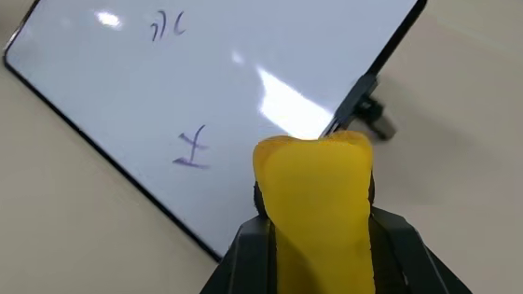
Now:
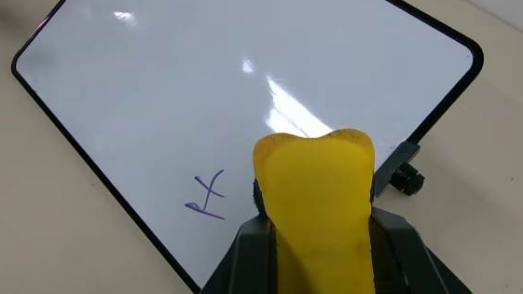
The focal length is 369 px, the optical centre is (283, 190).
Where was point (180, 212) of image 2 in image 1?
[169, 168]
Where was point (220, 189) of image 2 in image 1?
[203, 141]
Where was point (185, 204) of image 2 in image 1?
[174, 161]
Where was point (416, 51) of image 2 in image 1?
out of view
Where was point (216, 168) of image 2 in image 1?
[199, 124]
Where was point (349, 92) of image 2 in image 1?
[311, 39]
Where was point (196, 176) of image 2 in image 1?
[180, 134]
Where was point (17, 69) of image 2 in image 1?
[8, 61]
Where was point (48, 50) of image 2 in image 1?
[36, 38]
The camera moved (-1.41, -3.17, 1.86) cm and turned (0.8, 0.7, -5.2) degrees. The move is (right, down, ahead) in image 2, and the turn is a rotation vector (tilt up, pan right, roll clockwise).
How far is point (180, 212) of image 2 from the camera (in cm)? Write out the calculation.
In image 1: (169, 168)
Lens distortion: small
With the camera's turn undone = (169, 168) rotated by (-0.8, -0.7, 5.2) degrees = (166, 163)
Parallax in y = 163 - 212 = -49 px
Pixels from centre = 163 - 190 = -27 px
Depth = (focal length · move down - pixels from centre · move ahead) / parallax = (369 · (-3.17) - (-27) · 1.86) / (-49) = (-1169.73 - (-50.22)) / (-49) = -1119.51 / (-49) = 22.8 cm
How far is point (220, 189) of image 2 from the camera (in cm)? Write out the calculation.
In image 1: (203, 141)
Lens distortion: small
With the camera's turn undone = (203, 141) rotated by (-0.8, -0.7, 5.2) degrees = (203, 139)
Parallax in y = 139 - 189 = -50 px
Pixels from centre = 139 - 190 = -51 px
Depth = (focal length · move down - pixels from centre · move ahead) / parallax = (369 · (-3.17) - (-51) · 1.86) / (-50) = (-1169.73 - (-94.86)) / (-50) = -1074.87 / (-50) = 21.5 cm
